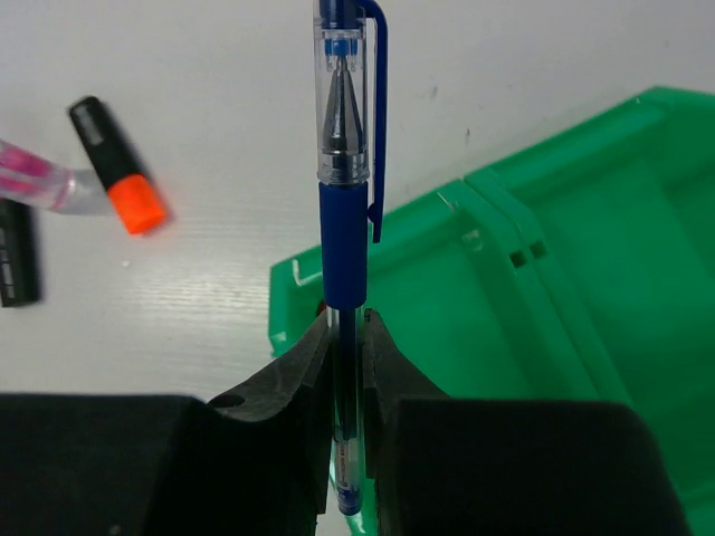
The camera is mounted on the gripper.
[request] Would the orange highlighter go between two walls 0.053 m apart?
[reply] Yes.
